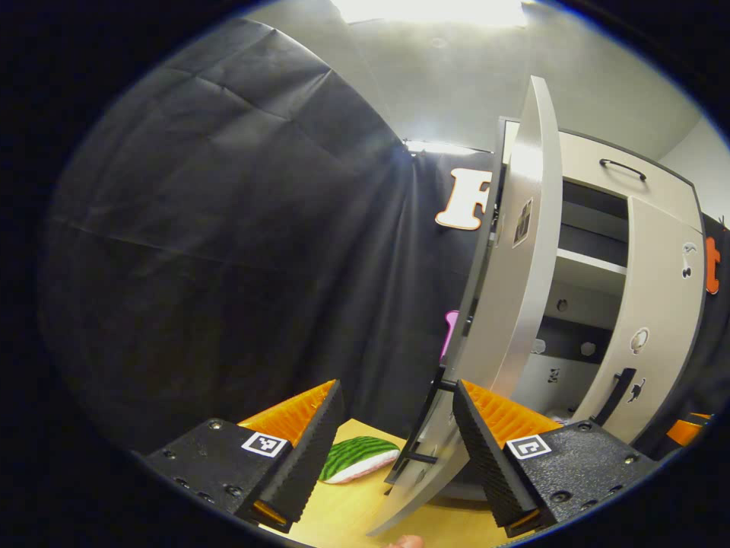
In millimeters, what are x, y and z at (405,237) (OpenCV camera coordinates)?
(140, -148, 834)

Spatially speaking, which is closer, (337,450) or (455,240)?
(337,450)

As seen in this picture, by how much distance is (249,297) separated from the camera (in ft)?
1.66

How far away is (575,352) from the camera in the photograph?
0.43 m

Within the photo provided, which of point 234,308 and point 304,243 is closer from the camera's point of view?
point 234,308

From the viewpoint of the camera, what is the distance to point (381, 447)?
58.1 cm

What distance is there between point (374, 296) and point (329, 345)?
23.8 cm

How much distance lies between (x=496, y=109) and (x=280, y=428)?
3.778ft

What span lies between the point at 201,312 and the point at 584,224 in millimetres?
913

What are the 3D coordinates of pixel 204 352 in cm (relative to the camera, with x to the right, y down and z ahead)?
(-35.3, 18.5, 41.6)

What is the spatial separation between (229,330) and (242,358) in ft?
0.31

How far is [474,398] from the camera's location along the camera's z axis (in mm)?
107

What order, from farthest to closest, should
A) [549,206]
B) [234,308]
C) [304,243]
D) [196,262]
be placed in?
[304,243] > [234,308] > [196,262] > [549,206]

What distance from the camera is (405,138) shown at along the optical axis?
1.01 meters

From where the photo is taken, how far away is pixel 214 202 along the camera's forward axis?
0.38 m

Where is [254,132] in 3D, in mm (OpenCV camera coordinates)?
(-248, -333, 392)

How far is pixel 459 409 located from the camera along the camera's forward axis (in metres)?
0.11

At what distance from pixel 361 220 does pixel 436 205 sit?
289mm

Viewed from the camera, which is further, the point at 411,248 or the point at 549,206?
the point at 411,248

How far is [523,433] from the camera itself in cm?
6.3

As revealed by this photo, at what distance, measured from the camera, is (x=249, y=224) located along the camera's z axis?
1.524 feet

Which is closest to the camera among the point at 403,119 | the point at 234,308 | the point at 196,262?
the point at 196,262

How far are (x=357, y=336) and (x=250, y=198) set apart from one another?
56.4 cm
